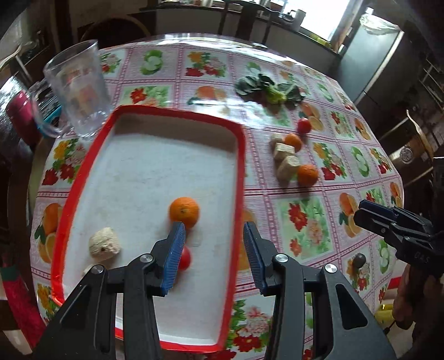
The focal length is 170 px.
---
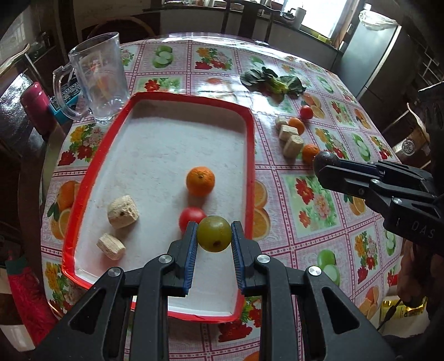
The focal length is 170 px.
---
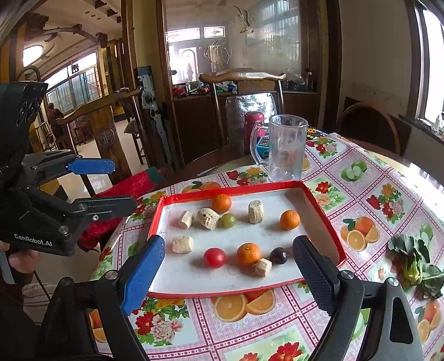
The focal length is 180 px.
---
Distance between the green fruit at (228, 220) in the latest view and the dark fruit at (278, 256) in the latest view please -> 106 mm
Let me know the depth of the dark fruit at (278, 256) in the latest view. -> 239 mm
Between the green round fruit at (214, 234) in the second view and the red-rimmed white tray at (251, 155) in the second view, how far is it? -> 146 mm
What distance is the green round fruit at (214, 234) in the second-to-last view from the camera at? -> 106 mm
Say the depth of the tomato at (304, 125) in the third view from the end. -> 297 mm
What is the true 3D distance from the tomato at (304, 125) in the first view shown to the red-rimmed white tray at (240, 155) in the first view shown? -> 177 mm
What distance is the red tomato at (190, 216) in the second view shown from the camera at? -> 173 mm
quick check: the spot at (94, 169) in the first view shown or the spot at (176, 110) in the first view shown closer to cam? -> the spot at (94, 169) in the first view shown
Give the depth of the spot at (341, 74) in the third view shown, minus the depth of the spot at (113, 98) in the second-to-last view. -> 1029 mm
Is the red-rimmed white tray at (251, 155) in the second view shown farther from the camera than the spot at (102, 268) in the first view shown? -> yep
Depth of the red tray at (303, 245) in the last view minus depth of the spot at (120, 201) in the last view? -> -32 mm
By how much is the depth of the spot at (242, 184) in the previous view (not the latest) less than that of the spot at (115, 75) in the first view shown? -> 38 mm
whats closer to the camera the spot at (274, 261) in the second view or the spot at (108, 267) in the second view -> the spot at (274, 261) in the second view
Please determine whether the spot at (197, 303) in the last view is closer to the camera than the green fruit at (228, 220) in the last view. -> yep
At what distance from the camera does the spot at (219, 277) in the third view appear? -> 240 mm
